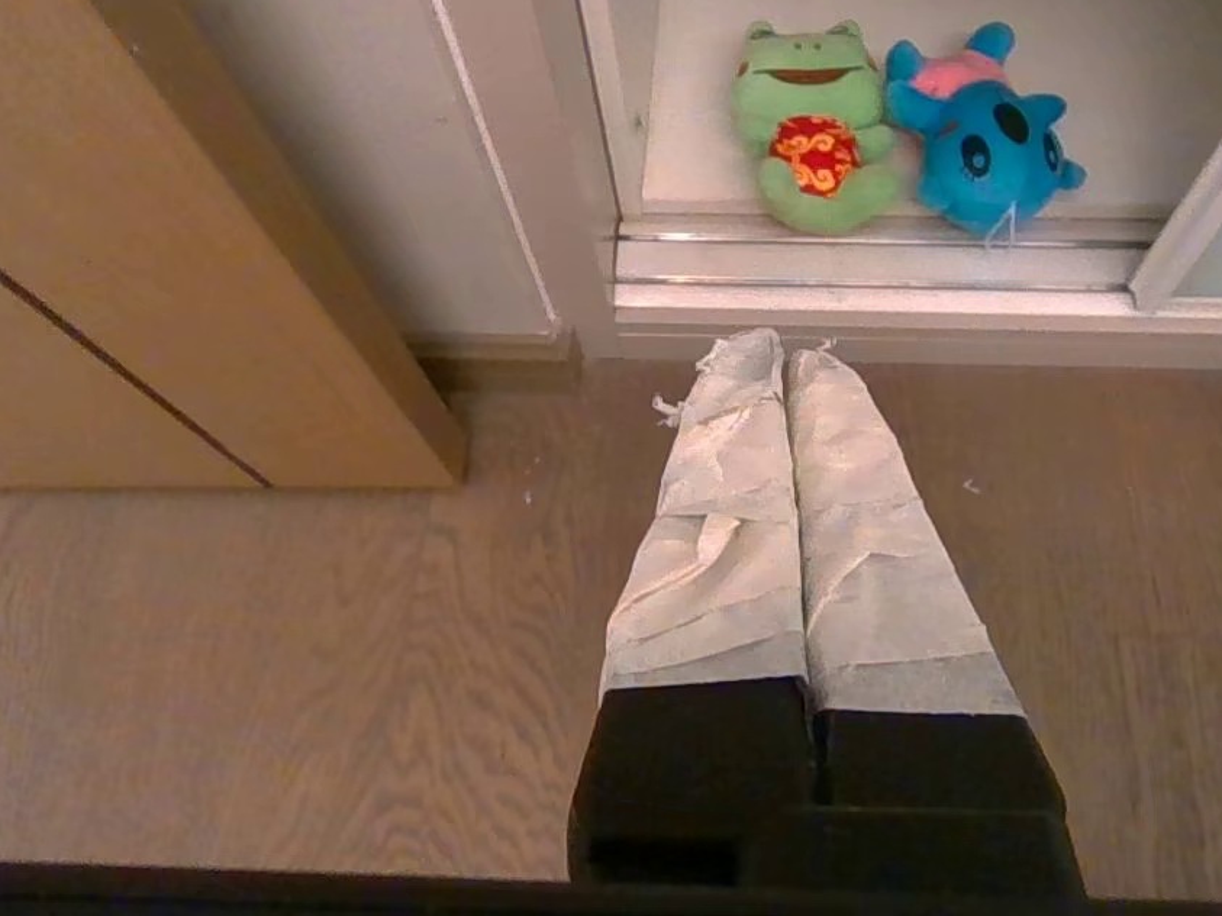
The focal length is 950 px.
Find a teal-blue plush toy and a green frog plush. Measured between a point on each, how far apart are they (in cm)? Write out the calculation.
Teal-blue plush toy: at (996, 167), depth ≈ 69.1 cm
Green frog plush: at (809, 84), depth ≈ 73.7 cm
Difference in the image plane ≈ 15.2 cm
Depth difference = 73.7 − 69.1 = 4.6 cm
Total distance = √(difference in the image plane² + depth difference²) = √(15.2² + 4.6²) = 15.9 cm
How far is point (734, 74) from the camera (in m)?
0.85
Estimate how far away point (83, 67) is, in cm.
34.2
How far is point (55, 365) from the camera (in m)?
0.57
